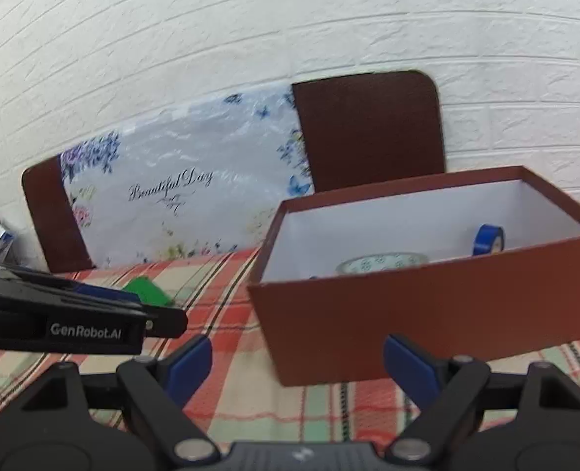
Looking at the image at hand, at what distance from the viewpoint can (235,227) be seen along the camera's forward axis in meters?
0.605

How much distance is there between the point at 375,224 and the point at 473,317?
7.44 inches

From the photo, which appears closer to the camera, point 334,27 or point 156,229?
point 334,27

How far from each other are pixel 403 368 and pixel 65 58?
778mm

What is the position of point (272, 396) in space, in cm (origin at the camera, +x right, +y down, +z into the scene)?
(-1.6, 13.2, 28.0)

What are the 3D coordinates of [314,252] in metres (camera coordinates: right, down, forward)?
(0.029, 0.020, 0.432)

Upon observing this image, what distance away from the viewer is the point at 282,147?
548 millimetres

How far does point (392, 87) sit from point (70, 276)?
70.7 centimetres

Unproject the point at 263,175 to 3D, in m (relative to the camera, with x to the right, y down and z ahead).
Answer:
(-0.042, -0.093, 0.568)

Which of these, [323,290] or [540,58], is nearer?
[323,290]

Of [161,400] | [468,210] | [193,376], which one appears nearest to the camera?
[161,400]

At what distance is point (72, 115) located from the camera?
0.608 m

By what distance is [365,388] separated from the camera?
0.876 feet

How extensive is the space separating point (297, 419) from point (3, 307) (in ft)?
0.722

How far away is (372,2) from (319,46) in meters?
0.110

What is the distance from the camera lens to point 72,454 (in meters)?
0.047

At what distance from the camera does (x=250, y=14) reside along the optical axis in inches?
19.68

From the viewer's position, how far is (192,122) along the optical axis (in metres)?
0.557

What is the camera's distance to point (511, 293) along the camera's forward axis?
0.224m

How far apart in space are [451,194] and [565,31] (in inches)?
15.95

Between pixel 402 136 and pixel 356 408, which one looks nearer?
pixel 356 408

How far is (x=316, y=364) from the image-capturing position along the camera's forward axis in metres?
0.276

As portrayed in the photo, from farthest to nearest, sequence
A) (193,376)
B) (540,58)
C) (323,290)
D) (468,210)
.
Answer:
(540,58) → (468,210) → (323,290) → (193,376)
